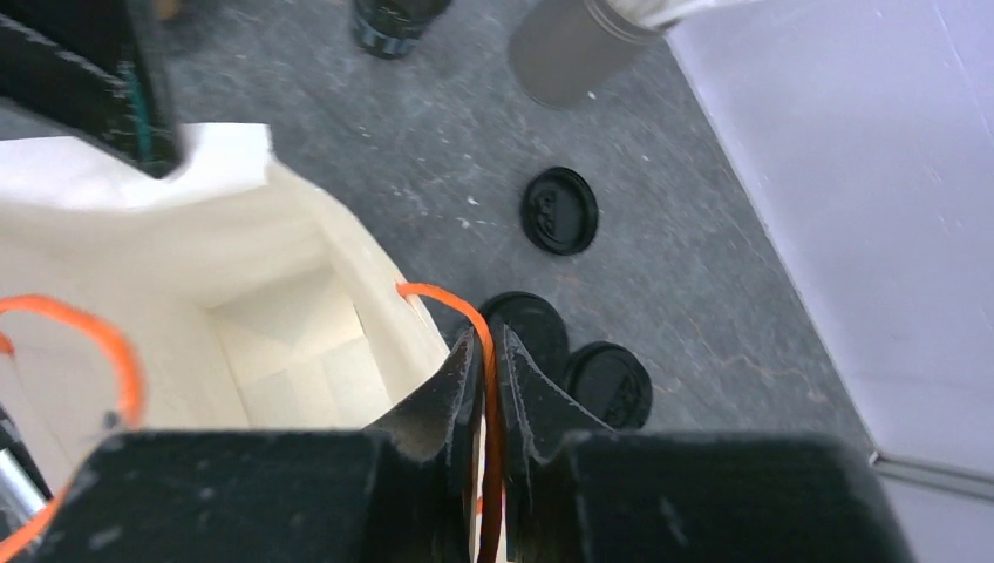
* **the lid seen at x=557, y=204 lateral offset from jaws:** 6.7 cm right.
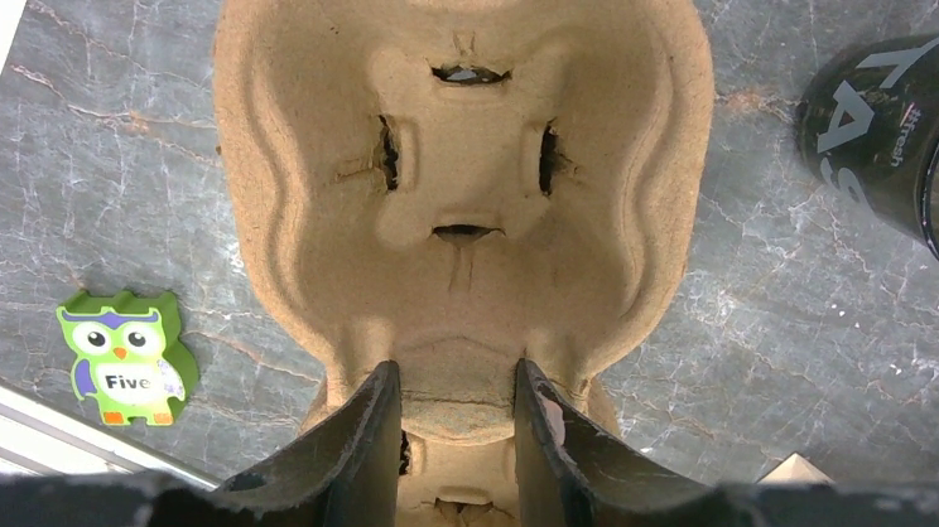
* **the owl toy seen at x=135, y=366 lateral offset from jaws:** 16.0 cm left.
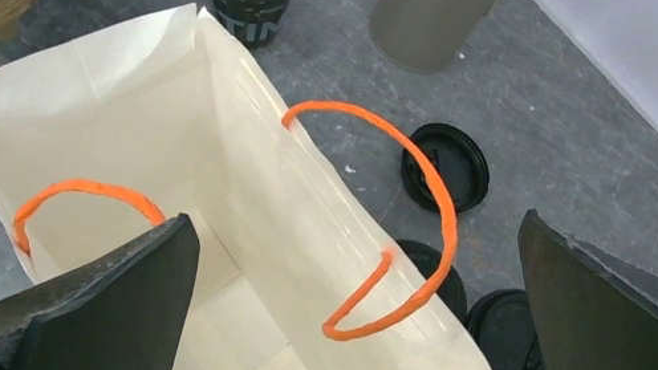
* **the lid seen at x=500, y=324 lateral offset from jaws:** 10.1 cm right.
